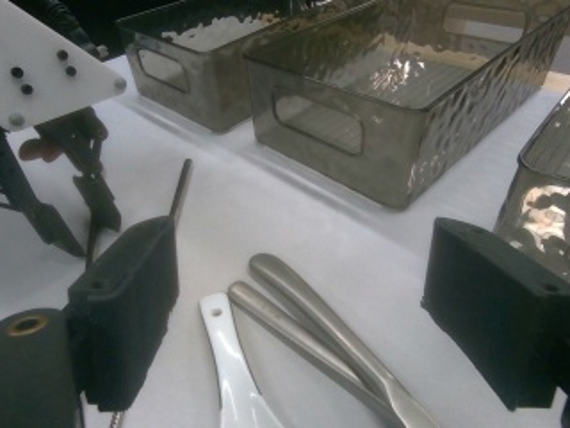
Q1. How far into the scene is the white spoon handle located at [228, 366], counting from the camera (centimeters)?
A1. 19.4 cm

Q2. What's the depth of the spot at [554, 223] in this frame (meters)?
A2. 0.179 m

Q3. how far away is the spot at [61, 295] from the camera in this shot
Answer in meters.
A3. 0.232 m

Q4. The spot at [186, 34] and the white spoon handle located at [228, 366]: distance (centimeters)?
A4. 39.5 cm

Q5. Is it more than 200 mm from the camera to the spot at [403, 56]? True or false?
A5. true

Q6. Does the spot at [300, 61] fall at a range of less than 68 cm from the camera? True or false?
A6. true

